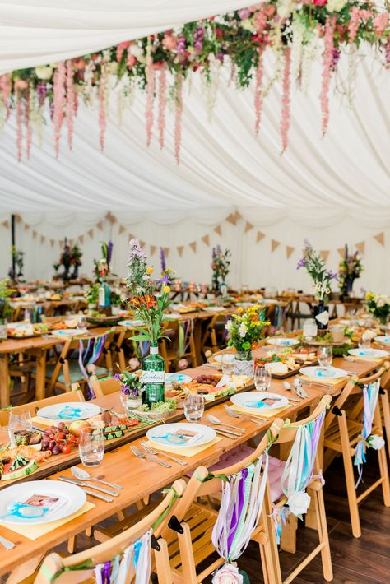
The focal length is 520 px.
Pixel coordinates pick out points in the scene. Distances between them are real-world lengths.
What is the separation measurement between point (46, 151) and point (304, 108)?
4.50 metres

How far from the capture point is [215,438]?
2.06 metres

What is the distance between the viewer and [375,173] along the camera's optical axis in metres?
6.88

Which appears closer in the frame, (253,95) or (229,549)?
(229,549)

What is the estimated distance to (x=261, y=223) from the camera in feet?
33.3

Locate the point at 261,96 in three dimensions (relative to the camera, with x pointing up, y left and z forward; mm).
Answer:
(1945, -659, 5164)

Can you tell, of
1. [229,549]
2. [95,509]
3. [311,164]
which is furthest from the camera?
[311,164]

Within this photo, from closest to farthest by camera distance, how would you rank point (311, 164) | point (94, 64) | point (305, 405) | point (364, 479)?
point (305, 405)
point (364, 479)
point (94, 64)
point (311, 164)

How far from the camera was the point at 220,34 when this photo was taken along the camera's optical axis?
178 inches

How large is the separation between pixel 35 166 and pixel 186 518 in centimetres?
813

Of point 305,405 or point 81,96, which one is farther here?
point 81,96

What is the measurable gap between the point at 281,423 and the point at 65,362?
229cm

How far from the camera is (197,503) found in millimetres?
2221

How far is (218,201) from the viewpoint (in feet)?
32.9

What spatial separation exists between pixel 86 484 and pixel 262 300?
20.3 feet

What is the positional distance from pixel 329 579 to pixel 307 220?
7.70m

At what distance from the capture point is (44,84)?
5.84 metres

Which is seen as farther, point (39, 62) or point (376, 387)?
point (39, 62)

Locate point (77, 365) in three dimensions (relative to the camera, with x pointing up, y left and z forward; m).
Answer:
(-0.65, 1.03, 4.58)

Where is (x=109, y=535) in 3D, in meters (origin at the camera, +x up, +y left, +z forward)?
(-0.90, 0.31, 1.92)

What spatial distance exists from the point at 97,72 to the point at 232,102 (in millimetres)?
1472

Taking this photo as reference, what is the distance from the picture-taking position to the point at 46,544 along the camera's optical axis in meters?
1.33

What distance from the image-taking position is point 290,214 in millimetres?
9656
